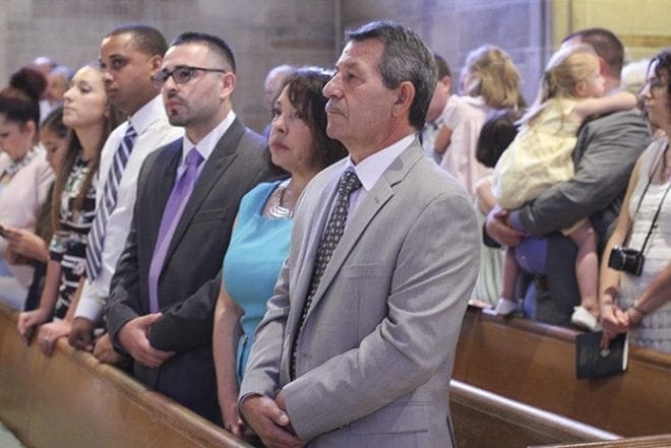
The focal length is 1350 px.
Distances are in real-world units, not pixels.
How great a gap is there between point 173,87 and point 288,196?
0.78m

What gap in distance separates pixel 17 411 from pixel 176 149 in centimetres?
195

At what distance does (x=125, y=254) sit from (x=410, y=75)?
72.3 inches

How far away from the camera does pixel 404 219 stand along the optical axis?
304cm

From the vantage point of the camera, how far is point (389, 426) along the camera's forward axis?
303 cm

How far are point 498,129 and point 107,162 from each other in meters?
2.10

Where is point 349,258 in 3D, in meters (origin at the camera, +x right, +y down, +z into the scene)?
(0.03, 0.08, 3.08)

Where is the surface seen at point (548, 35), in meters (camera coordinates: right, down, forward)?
(1.44, -1.28, 9.09)

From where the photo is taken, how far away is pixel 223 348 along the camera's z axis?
399cm

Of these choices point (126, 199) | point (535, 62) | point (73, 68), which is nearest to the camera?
point (126, 199)

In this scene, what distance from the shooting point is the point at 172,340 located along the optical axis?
13.9 ft

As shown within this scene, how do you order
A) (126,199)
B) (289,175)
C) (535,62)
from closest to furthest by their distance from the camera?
(289,175) → (126,199) → (535,62)

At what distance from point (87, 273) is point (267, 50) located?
23.5 feet

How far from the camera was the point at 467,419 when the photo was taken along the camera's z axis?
4.20 metres

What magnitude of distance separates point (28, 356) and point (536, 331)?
2237 mm

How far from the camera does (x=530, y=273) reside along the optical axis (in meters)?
5.67

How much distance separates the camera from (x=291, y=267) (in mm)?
3342

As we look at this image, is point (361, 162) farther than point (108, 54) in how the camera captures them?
No

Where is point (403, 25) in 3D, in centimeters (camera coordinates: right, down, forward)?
(16, -47, 317)

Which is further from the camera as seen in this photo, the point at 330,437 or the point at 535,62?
the point at 535,62

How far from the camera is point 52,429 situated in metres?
5.38

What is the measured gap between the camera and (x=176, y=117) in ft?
14.6

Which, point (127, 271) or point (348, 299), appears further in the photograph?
point (127, 271)
